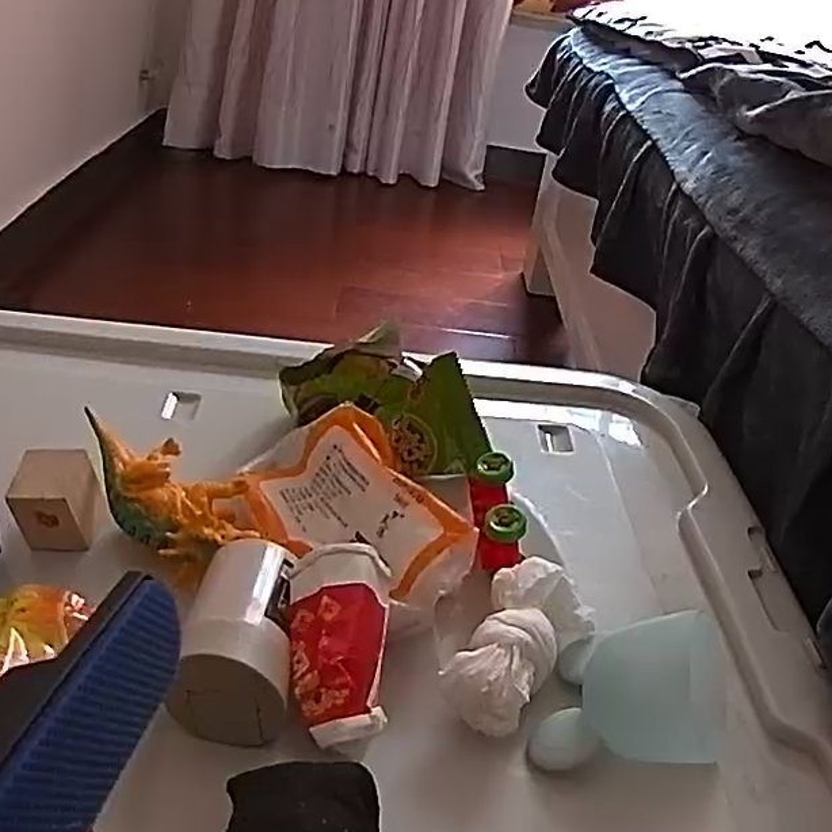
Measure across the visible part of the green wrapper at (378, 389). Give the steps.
Physical span ≈ 10.4 cm
Endpoints: (312, 359), (486, 440)
Span in the image = sqrt((486 - 312)^2 + (440 - 359)^2) = 192 px
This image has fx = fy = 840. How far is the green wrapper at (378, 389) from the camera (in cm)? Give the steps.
Depth = focal length * physical span / span in the image = 840 * 10.4 / 192 = 45.5 cm
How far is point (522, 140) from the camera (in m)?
2.168
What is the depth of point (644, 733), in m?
0.296
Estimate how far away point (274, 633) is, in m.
0.287
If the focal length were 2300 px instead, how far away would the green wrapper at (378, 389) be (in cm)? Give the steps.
Depth = focal length * physical span / span in the image = 2300 * 10.4 / 192 = 124.6 cm
